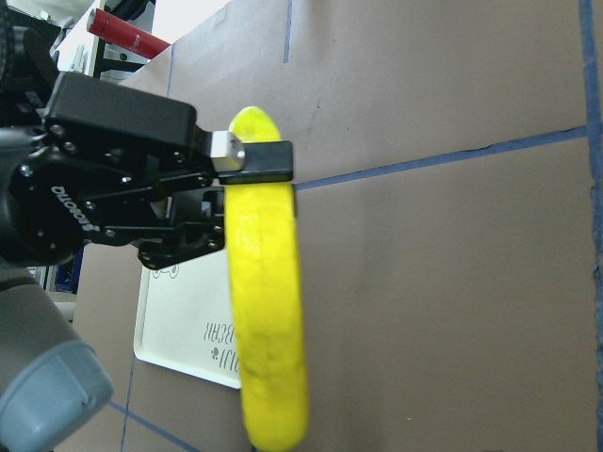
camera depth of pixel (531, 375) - 35.9 centimetres
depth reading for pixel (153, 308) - 84.9 centimetres
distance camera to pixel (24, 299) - 29.6 centimetres
